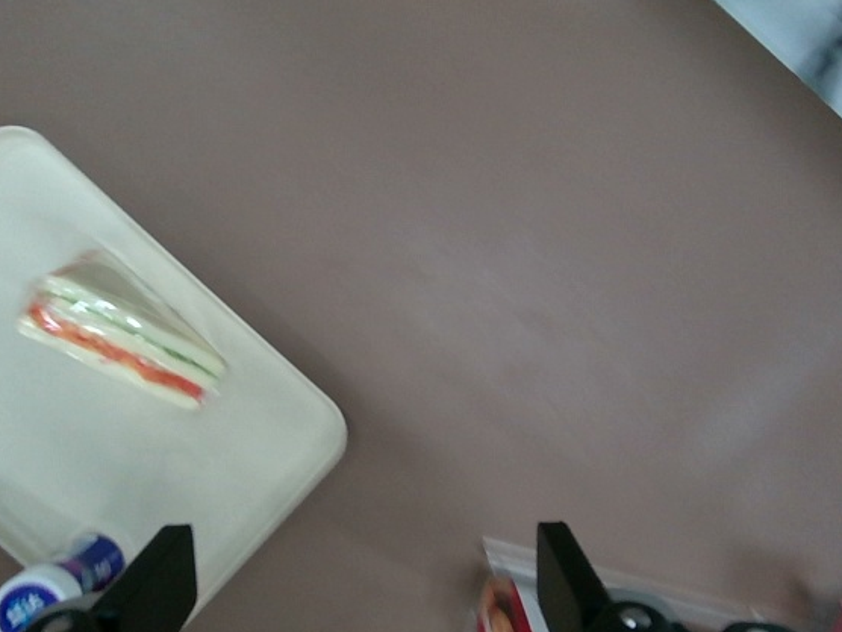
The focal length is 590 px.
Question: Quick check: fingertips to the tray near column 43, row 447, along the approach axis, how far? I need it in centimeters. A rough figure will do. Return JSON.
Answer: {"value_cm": 31}

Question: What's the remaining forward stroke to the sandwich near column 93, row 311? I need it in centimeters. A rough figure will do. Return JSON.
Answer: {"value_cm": 27}

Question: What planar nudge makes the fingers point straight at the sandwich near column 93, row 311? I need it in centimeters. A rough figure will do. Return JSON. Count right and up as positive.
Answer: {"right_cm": -22, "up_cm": 3}

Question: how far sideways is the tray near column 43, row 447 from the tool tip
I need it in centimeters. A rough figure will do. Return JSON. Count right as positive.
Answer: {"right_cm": -29}

